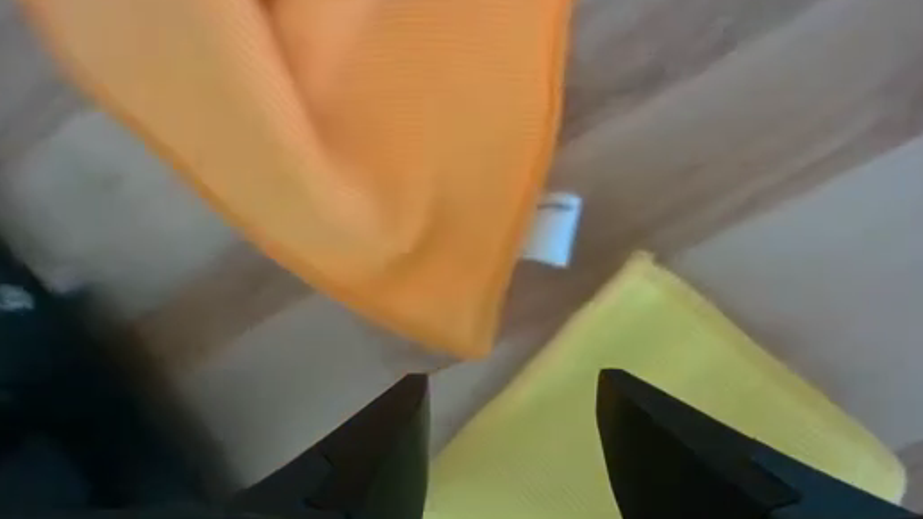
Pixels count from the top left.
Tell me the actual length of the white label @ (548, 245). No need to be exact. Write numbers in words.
two centimetres

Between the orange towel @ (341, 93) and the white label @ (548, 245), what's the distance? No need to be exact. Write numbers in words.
seven centimetres

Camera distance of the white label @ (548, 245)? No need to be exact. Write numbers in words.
seventeen centimetres

